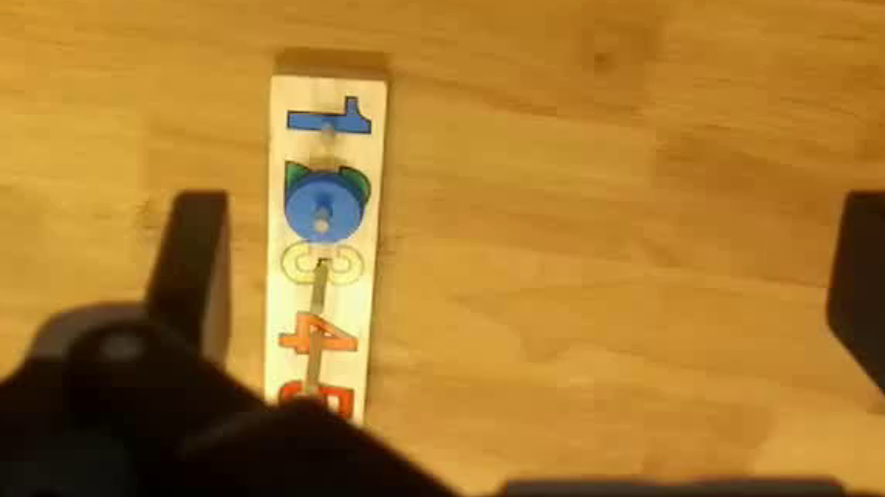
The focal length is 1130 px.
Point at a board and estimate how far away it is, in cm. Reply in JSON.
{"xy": [350, 298], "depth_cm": 57.3}
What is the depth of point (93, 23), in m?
0.521
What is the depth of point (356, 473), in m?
0.088
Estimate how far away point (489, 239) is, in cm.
56.3
